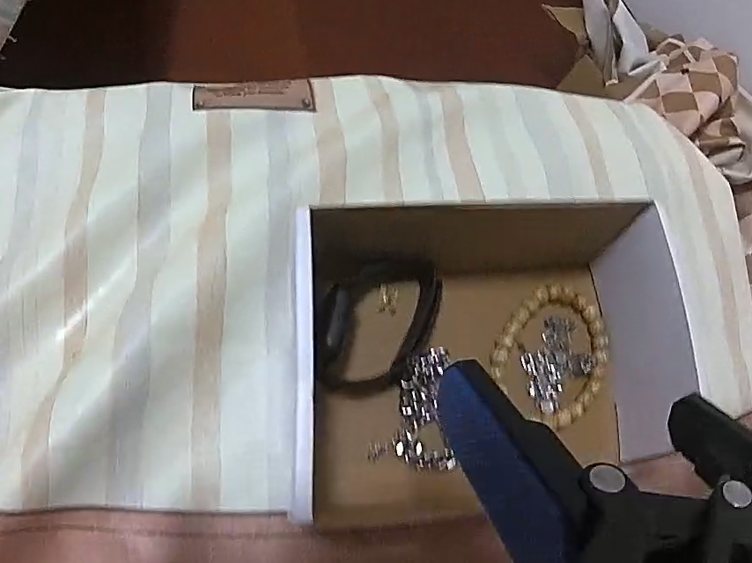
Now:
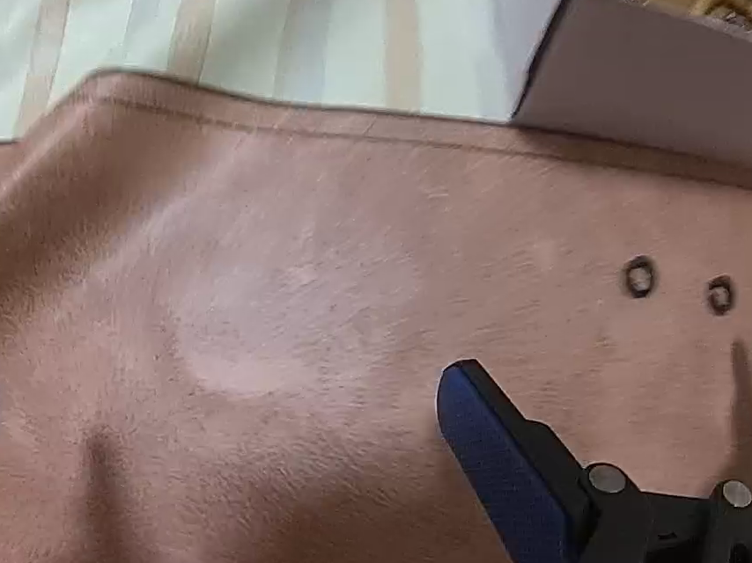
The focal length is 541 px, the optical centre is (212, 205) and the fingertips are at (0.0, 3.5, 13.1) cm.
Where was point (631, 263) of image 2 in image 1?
out of view
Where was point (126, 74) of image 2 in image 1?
out of view
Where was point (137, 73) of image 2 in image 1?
out of view
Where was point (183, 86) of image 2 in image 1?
[35, 513]
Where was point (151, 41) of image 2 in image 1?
[6, 484]
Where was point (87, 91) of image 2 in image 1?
out of view
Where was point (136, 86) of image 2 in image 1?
[2, 519]
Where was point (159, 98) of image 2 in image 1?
[20, 524]
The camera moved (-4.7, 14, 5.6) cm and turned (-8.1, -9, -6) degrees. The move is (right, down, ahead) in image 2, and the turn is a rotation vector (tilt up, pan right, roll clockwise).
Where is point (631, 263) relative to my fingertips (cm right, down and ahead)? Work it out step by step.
Match in image 1: out of view, so can't triangulate
Depth ~ 13.9 cm
Right of the camera ~ 13.9 cm
Down from the camera ~ 2.0 cm
From the fingertips = (right, down, depth) - fingertips = (13.9, 2.0, 13.9) - (0.0, 3.5, 13.1) = (13.9, -1.5, 0.8) cm
Would the fingertips close on that exact spot? no
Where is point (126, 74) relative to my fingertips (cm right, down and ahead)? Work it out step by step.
Match in image 1: out of view, so can't triangulate
Depth ~ 17.2 cm
Right of the camera ~ -2.8 cm
Down from the camera ~ -4.3 cm
From the fingertips = (right, down, depth) - fingertips = (-2.8, -4.3, 17.2) - (0.0, 3.5, 13.1) = (-2.8, -7.8, 4.1) cm
Would the fingertips close on that exact spot? no
